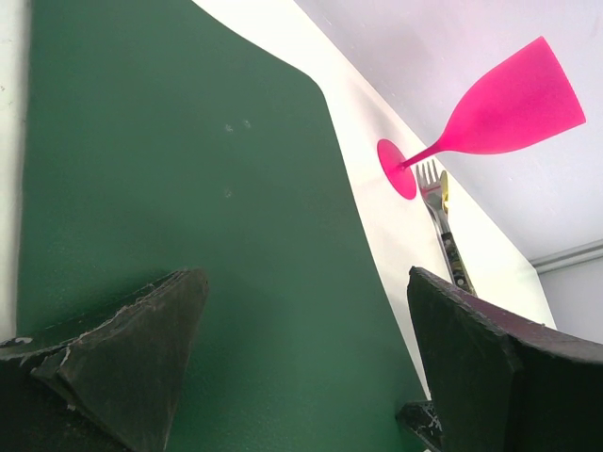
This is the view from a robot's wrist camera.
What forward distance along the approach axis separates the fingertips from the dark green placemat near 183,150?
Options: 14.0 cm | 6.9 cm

6.9 cm

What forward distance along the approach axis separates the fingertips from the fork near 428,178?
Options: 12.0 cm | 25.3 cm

25.3 cm

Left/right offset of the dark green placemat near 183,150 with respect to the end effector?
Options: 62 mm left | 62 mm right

62 mm left

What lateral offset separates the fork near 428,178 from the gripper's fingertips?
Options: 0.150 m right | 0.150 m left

0.150 m right

